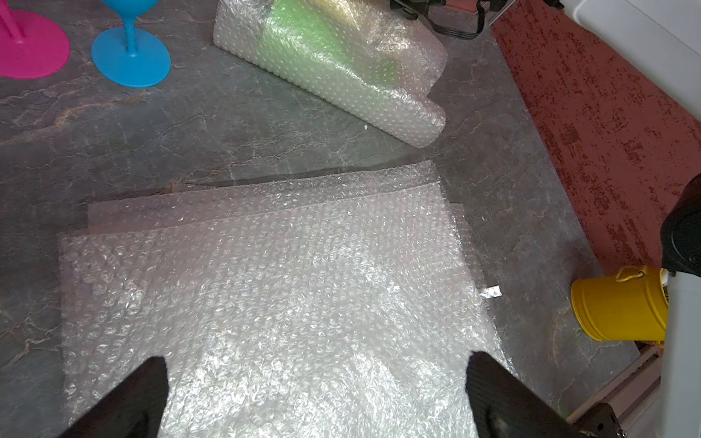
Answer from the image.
From where the picture was taken, the spot at pixel (304, 129) is about 38.9 centimetres away.
Along the camera's viewing axis, the spot at pixel (2, 33) is 24.2 centimetres out.
The spot at pixel (270, 154) sits 35.4 centimetres from the camera.
Relative to the spot at pixel (28, 421), the spot at pixel (338, 278) is further back by 12.6 centimetres.
The straight-line distance between the spot at pixel (2, 33) and the spot at pixel (302, 248) is 34.5 centimetres.
The camera sees the spot at pixel (302, 248) at a depth of 31.6 centimetres.
In camera coordinates, the spot at pixel (209, 61) has a depth of 34.6 centimetres.
